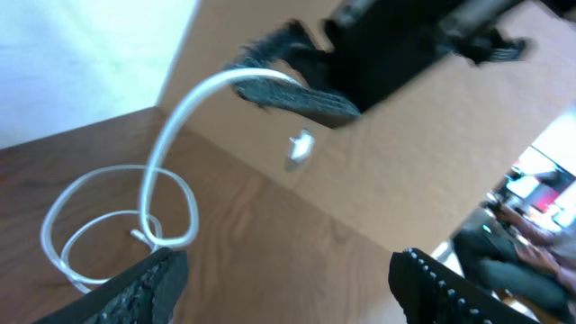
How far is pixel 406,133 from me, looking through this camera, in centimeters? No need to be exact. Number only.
68

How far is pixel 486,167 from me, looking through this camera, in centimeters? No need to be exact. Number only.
68

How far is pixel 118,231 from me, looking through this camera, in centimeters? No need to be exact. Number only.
40

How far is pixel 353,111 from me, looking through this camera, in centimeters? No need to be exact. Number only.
16

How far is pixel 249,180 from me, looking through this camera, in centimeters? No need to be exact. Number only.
70

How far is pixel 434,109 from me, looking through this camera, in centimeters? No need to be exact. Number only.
65

